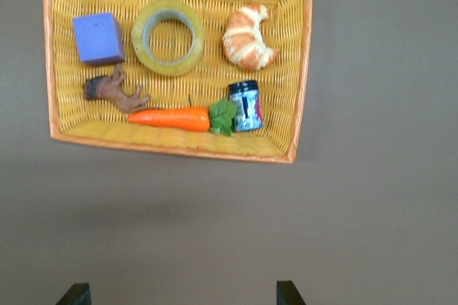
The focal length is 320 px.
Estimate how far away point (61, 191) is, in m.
0.574
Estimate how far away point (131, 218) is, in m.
0.579
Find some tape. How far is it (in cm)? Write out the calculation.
Location: (160, 11)
Edge pixels: (159, 73), (177, 0)
Size in the image = √((177 - 159)² + (73 - 0)²) = 75 px
Physical size ≈ 11.3 cm
Distance from the camera = focal length · physical size / size in the image = 320 · 11.3 / 75 = 48.2 cm
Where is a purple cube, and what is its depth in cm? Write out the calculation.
Location: (97, 31)
Edge pixels: (76, 42), (121, 36)
Size in the image = √((121 - 76)² + (42 - 36)²) = 45 px
Physical size ≈ 6.6 cm
Distance from the camera = focal length · physical size / size in the image = 320 · 6.6 / 45 = 46.9 cm
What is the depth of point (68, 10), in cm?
48.5
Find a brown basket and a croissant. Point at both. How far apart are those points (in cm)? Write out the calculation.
Brown basket: at (93, 123), depth ≈ 53.2 cm
Croissant: at (246, 51), depth ≈ 49.5 cm
Difference in the image plane ≈ 27.5 cm
Depth difference = 53.2 - 49.5 = 3.7 cm
Distance = √(difference in the image plane² + depth difference²) = √(27.5² + 3.7²) = 27.7 cm
